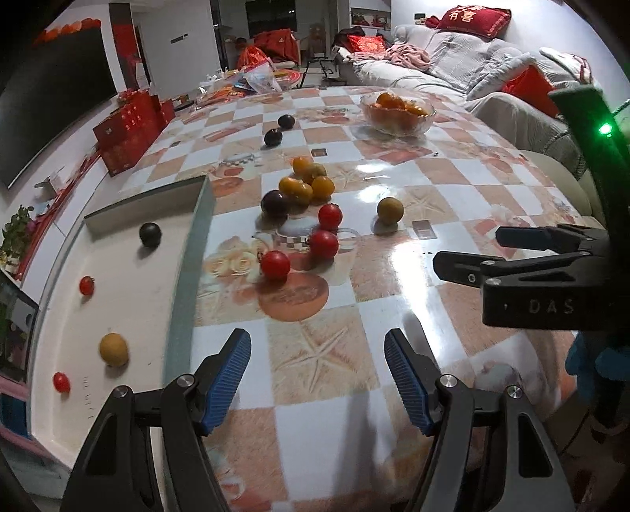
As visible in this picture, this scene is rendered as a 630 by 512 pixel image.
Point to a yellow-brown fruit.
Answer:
(113, 349)

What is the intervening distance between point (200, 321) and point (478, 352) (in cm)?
20.8

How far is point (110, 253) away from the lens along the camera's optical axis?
0.21 metres

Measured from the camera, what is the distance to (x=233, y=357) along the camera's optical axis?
9.1cm

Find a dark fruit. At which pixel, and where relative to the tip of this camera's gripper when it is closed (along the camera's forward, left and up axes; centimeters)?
(150, 234), offset (6.5, 16.4, 6.8)

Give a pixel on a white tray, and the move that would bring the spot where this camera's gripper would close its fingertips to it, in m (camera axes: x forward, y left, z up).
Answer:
(130,299), offset (0.041, 0.170, 0.007)

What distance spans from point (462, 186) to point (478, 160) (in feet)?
0.37

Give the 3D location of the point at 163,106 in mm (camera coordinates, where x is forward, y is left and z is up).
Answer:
(1894, 1771, 1862)

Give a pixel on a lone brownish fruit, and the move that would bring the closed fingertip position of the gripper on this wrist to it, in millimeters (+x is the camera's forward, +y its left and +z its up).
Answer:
[390, 211], offset (71, -64, 85)

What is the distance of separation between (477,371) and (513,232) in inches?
4.78

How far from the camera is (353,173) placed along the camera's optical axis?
0.878 feet

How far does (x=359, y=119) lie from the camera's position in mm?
378

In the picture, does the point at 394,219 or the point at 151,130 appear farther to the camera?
the point at 151,130

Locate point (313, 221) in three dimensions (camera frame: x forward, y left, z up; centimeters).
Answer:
(22.2, 0.4, 4.4)

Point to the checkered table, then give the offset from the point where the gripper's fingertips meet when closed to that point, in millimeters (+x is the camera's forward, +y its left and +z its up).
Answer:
(394, 284), offset (50, -59, 23)

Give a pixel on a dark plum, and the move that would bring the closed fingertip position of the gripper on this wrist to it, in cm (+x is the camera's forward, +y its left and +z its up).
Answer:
(275, 204), offset (8.0, 3.8, 9.3)

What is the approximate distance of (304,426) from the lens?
0.401 ft

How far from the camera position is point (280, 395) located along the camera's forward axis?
0.14 metres

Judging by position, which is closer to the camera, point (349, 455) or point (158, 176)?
point (349, 455)

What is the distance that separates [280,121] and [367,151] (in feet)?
0.53

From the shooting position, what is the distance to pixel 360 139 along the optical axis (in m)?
0.32

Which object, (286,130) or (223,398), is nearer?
(223,398)

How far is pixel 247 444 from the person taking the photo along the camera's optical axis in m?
0.11
